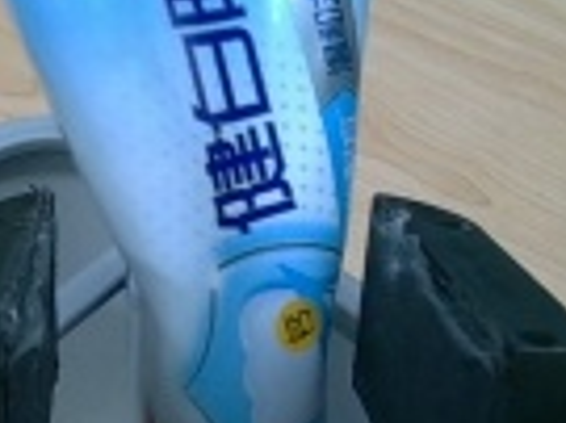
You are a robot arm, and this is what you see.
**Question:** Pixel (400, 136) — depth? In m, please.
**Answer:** around 0.313 metres

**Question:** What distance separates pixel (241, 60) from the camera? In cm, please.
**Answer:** around 9.3 centimetres

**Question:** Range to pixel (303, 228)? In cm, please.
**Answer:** around 9.7 centimetres

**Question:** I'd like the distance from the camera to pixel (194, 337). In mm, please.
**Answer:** around 94 millimetres

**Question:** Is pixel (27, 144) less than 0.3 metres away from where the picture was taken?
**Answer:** yes

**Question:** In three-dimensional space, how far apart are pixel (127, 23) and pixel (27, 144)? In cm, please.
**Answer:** around 6.2 centimetres

